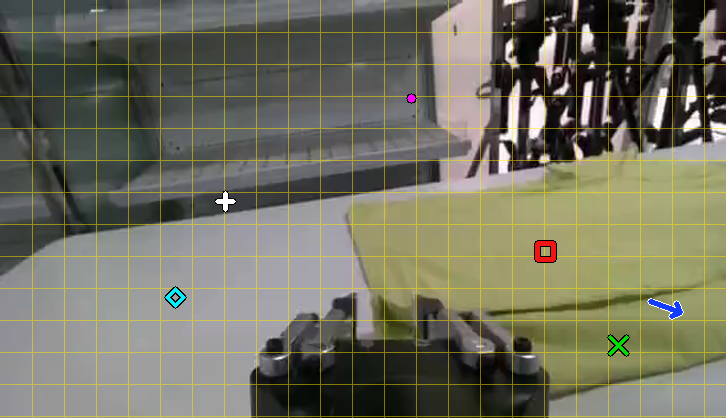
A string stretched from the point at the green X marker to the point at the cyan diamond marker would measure 33.8 cm.
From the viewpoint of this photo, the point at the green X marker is 22.6 cm away.
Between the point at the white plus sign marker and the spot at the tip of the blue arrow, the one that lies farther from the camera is the point at the white plus sign marker.
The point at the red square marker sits 33.4 cm from the camera.
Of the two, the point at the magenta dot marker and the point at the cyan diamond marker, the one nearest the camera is the point at the cyan diamond marker.
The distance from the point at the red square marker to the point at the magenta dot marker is 102.3 cm.
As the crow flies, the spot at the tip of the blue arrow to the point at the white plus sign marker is 122.3 cm.
